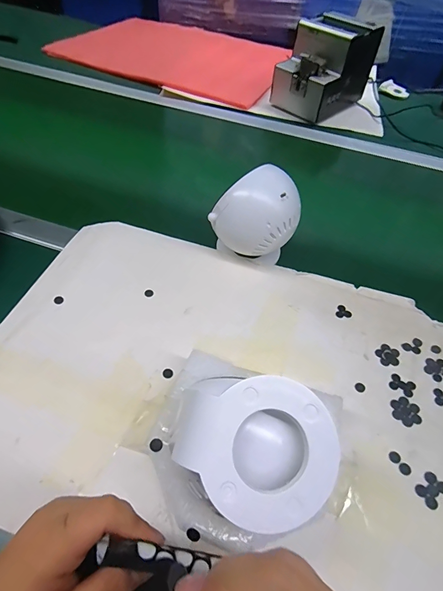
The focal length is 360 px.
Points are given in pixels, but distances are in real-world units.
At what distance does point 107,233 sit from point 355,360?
1.137ft

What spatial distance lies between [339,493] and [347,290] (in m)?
0.232

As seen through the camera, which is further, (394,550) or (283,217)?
(283,217)

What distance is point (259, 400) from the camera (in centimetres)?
21.7

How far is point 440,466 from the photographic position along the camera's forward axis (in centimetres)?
32.6

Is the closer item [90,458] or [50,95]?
[90,458]

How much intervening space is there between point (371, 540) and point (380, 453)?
0.232 ft

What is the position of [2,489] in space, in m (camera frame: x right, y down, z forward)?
(-0.179, 0.158, 0.291)

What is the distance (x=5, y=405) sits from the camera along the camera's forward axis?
1.083 feet

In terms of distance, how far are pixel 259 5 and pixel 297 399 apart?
1138 mm

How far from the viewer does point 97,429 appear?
1.063ft

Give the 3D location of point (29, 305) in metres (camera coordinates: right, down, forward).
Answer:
(-0.217, 0.012, 0.403)

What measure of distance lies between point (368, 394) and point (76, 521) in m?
0.292

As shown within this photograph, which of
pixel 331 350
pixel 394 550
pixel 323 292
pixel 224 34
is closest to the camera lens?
pixel 394 550

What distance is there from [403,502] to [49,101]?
1047 mm

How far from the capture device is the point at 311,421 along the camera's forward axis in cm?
22.0

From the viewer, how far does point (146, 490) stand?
295mm

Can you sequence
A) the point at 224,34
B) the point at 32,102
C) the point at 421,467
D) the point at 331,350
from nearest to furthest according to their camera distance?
1. the point at 421,467
2. the point at 331,350
3. the point at 32,102
4. the point at 224,34

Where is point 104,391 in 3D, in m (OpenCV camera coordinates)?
(-0.114, 0.093, 0.346)

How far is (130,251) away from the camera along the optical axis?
460 millimetres

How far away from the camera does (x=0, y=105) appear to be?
860 mm

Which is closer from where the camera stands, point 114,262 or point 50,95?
point 114,262

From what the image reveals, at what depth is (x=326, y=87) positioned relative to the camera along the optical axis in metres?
0.694
